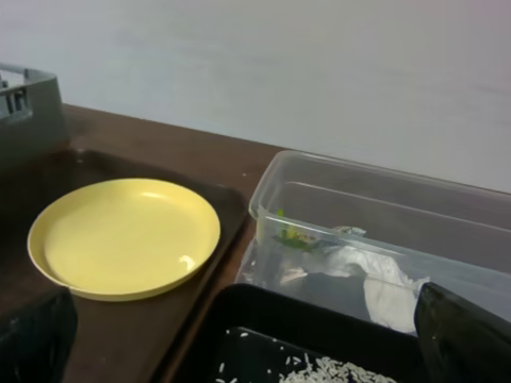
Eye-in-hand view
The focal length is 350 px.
Q1. Does the plate located at column 125, row 237 lie on the left-hand or right-hand side of the gripper?
A1. left

Q2. remaining gripper advance to the plate located at column 125, row 237? Answer in inches.
A2. 9.3 in

